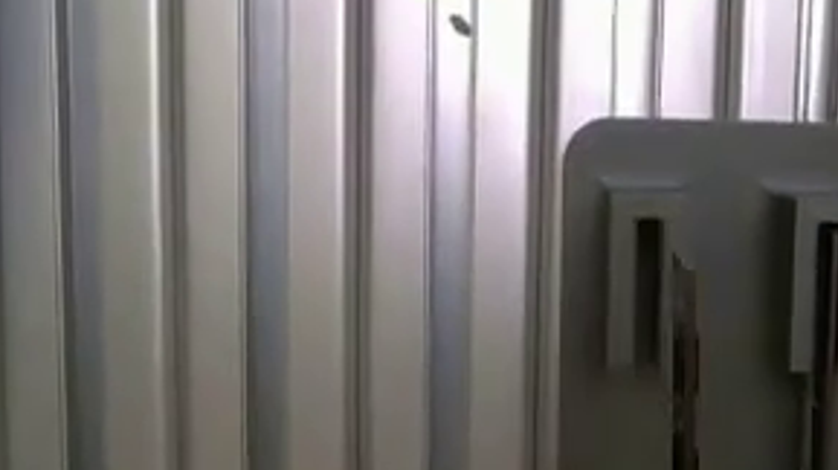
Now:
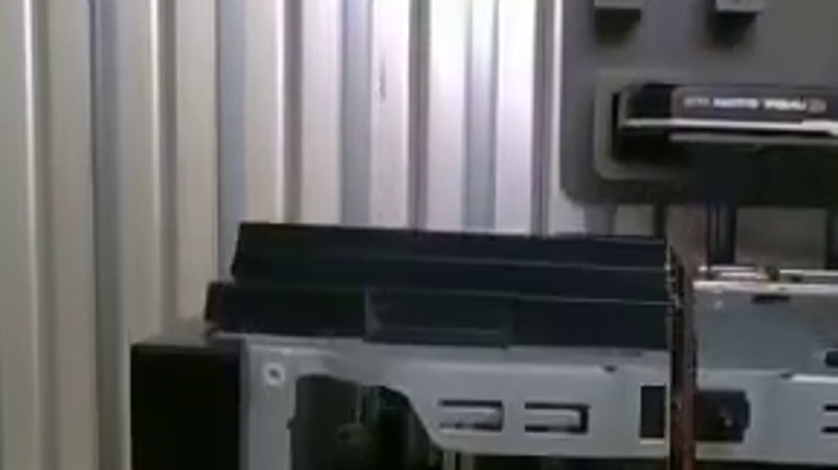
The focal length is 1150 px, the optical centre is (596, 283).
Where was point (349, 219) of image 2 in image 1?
out of view
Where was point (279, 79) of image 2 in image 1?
out of view
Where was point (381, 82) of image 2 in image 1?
out of view
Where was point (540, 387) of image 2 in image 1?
out of view
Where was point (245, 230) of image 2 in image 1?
out of view
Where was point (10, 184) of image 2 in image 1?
out of view
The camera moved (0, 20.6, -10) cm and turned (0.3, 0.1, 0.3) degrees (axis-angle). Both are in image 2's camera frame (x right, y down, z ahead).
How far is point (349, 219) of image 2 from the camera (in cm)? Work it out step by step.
Match in image 1: out of view, so can't triangulate
Depth ≈ 36.8 cm
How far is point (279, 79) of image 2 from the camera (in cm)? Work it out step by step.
Match in image 1: out of view, so can't triangulate
Depth ≈ 36.2 cm
